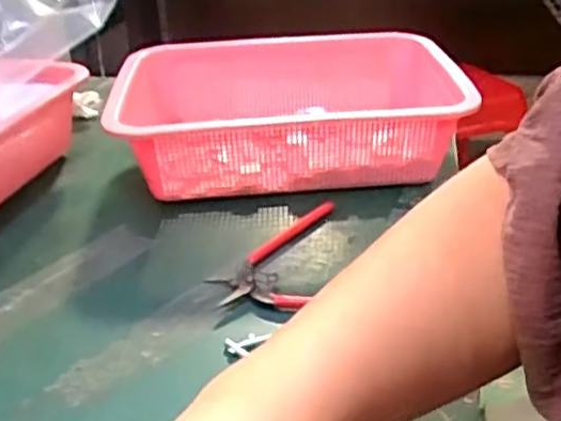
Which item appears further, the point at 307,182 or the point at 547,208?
the point at 307,182

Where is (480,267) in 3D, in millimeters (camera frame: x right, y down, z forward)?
(85, 24, 291)

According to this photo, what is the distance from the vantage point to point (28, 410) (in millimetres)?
390

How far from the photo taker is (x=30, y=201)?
606mm

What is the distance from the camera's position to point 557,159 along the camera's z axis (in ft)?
0.897

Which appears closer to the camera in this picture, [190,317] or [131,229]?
[190,317]

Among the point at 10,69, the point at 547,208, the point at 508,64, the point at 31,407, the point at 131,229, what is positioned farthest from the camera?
the point at 508,64

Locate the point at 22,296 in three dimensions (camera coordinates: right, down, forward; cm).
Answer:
(-17.6, 5.9, 48.1)

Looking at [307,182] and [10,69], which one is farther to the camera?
[10,69]

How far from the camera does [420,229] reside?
31.1cm

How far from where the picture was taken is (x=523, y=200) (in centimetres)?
28.0

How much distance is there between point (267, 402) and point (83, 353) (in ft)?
0.694

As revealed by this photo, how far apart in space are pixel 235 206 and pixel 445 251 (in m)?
0.296

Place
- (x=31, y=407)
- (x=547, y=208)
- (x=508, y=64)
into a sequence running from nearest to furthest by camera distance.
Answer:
1. (x=547, y=208)
2. (x=31, y=407)
3. (x=508, y=64)

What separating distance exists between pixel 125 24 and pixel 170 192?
170.6 cm

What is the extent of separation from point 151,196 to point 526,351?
1.195 ft

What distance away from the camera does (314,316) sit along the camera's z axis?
28.0 centimetres

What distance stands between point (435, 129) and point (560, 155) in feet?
0.916

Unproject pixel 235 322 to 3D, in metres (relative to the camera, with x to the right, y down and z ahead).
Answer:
(-0.029, 0.071, 0.444)

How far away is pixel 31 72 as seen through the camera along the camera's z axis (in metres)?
0.667

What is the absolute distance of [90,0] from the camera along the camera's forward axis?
62.8cm

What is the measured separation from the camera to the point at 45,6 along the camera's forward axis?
0.665m

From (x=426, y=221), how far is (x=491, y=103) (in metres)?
1.301
